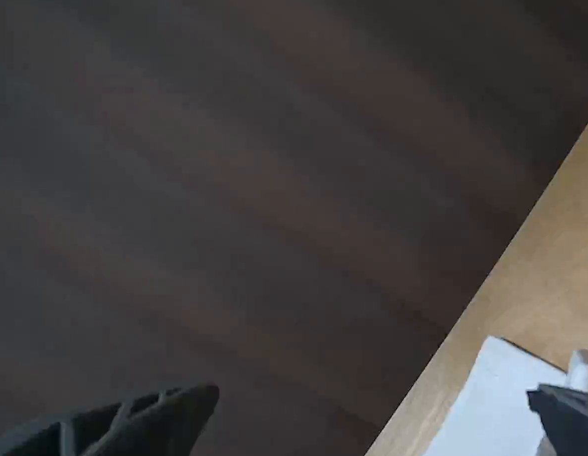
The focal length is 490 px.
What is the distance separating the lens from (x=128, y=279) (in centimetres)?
75.0

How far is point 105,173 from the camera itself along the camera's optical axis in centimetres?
72.5

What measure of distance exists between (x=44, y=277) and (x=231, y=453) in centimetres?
41.4

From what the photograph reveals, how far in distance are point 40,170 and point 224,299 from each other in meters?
0.323

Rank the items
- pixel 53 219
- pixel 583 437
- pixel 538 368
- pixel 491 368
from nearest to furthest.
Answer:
pixel 583 437 → pixel 538 368 → pixel 491 368 → pixel 53 219

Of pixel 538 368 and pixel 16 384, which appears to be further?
pixel 16 384

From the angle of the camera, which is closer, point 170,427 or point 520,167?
point 170,427

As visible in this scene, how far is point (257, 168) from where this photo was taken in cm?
74.4

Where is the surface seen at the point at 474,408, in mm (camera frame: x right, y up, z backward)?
(87, -89, -223)

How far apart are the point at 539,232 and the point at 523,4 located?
649mm

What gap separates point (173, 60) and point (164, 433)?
692mm

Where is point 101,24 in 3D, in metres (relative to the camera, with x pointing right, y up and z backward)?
(-0.272, 0.284, -0.691)

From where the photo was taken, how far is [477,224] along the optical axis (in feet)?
2.612

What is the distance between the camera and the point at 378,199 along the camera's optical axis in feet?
2.526

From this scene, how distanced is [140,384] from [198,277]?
0.198 meters

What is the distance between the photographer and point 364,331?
2.644 feet

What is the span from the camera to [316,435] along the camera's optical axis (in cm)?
83.2

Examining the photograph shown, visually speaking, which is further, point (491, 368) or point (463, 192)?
point (463, 192)

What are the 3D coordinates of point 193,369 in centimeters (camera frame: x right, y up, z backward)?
(-16.3, -22.4, -78.2)

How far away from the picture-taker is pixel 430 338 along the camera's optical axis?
825 mm

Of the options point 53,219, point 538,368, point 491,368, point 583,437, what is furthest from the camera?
point 53,219

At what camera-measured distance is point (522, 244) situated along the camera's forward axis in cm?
26.7

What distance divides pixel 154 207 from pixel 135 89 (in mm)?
169
